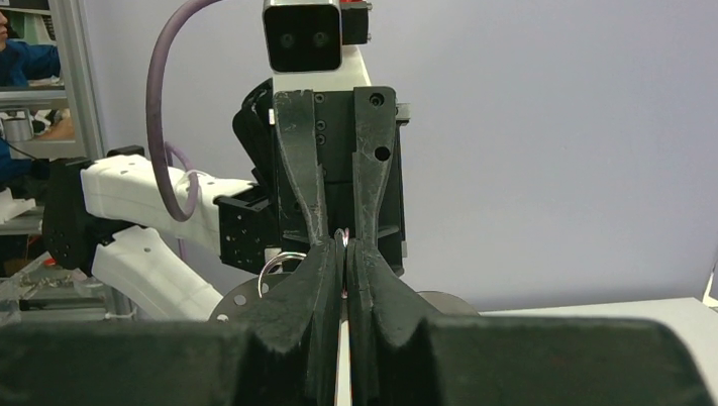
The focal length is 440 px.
The surface at (238, 39) sits 60 cm from the camera.
The surface at (444, 8) has a depth from the camera of 61 cm.
Relative to the camera, the surface at (686, 54) sits at a depth of 67 cm.
